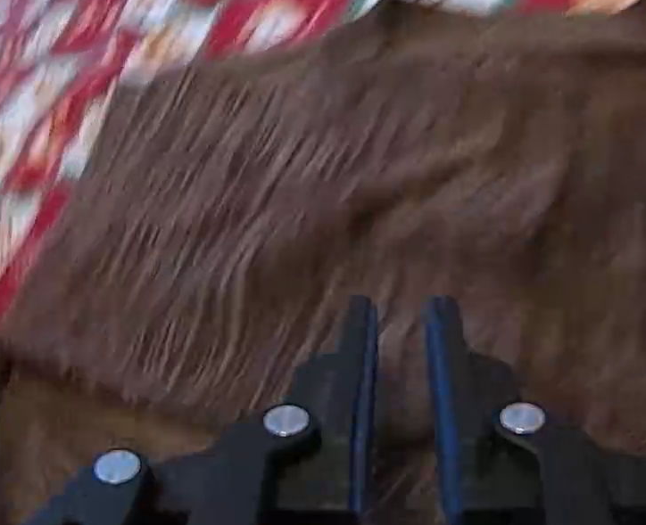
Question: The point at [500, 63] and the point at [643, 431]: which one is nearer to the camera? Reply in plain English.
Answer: It looks like the point at [643, 431] is nearer.

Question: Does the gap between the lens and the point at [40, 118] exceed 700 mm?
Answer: Nope

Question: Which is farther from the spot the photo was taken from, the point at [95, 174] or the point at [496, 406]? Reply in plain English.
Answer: The point at [95, 174] is further away.

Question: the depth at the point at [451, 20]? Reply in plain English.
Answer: Close to 217 mm.

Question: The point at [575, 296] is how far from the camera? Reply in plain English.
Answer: It's roughly 133 mm from the lens.

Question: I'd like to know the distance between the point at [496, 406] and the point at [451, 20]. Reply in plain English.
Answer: approx 187 mm

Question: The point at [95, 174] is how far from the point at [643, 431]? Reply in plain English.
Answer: About 256 mm apart.

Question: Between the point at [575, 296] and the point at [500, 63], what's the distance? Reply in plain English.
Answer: Somewhere around 100 mm.

